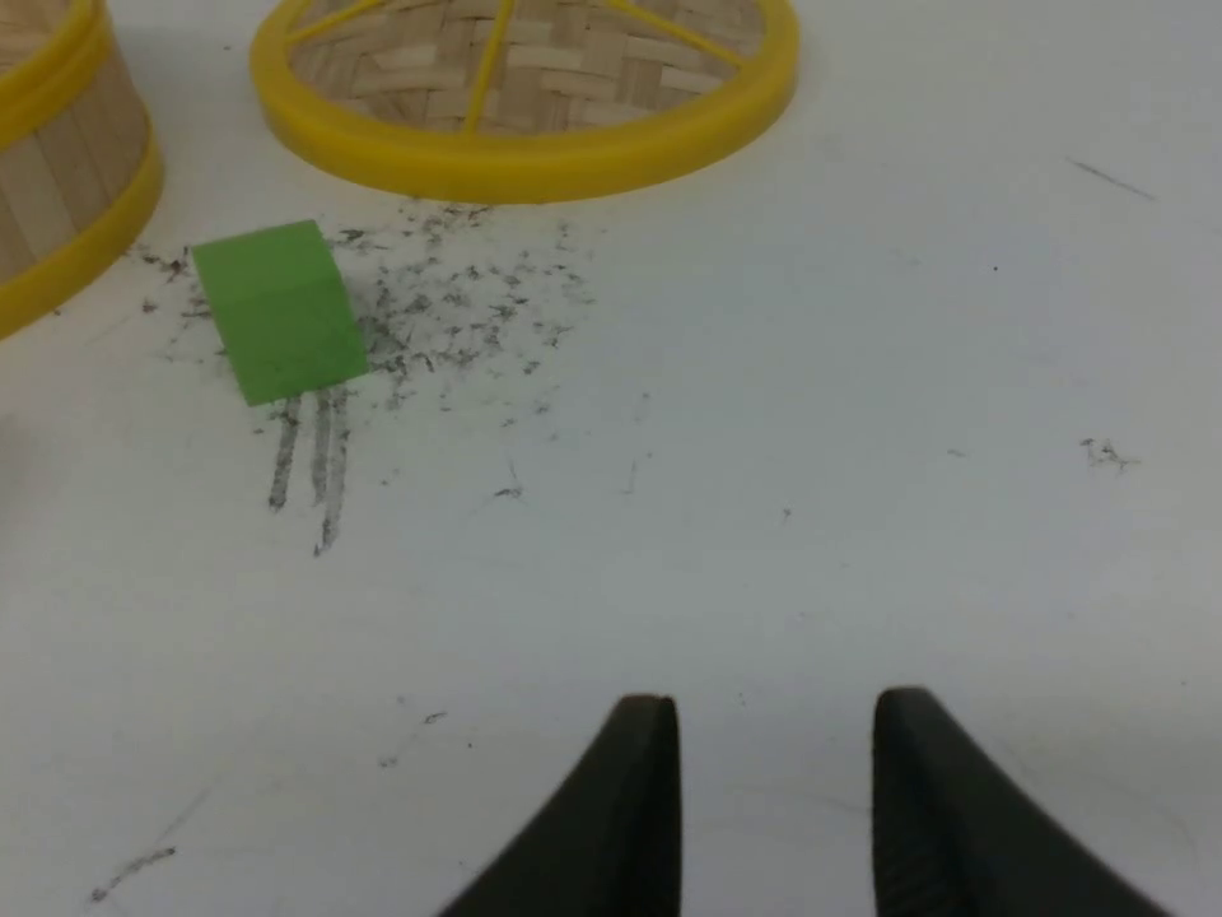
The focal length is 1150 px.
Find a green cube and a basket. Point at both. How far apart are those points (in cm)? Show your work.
Green cube: pixel (270, 275), depth ≈ 32.3 cm
Basket: pixel (456, 99), depth ≈ 42.5 cm
Difference across the image ≈ 8.7 cm
Depth difference = 42.5 - 32.3 = 10.2 cm
Straight-line distance = sqrt(difference across the image^2 + depth difference^2) = sqrt(8.7^2 + 10.2^2) = 13.4 cm
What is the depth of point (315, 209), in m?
0.417
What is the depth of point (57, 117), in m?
0.357
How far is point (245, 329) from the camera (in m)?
0.321
